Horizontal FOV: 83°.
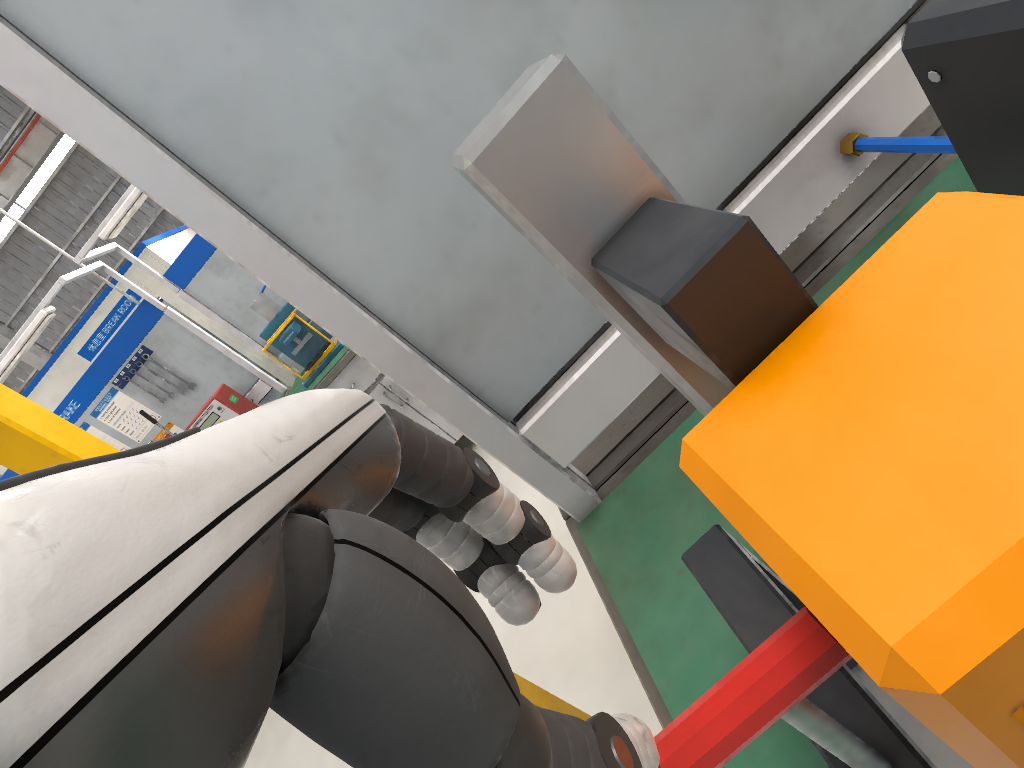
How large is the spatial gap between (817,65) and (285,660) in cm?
72.1

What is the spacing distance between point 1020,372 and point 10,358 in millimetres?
3625

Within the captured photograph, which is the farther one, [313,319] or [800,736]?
[313,319]

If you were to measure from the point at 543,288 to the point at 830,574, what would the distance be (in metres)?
0.513

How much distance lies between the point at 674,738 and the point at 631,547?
472 millimetres

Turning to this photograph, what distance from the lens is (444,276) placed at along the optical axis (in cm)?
60.3

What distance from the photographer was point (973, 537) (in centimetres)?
12.2

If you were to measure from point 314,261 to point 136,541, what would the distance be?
55.1 centimetres

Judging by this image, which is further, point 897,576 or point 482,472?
point 482,472

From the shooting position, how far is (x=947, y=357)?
0.152m

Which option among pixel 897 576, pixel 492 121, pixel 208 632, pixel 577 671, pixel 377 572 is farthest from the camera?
pixel 577 671

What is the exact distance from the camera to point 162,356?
10.879 ft

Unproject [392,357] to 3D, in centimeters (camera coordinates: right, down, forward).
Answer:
(-12.4, -2.8, 60.8)

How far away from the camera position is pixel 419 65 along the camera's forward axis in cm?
52.7

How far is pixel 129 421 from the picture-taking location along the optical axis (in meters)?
3.415

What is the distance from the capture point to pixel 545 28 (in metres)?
0.536

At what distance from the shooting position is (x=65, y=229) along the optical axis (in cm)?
1514.3

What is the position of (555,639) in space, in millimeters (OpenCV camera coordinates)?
(138, 808, 1847)

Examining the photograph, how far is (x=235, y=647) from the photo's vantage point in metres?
0.063

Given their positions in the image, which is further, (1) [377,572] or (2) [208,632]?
(1) [377,572]

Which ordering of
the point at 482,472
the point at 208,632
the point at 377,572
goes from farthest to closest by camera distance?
the point at 482,472 > the point at 377,572 > the point at 208,632

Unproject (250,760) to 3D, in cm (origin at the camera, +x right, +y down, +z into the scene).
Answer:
(-126.5, 182.2, 282.5)

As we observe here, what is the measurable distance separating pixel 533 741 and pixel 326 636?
42mm
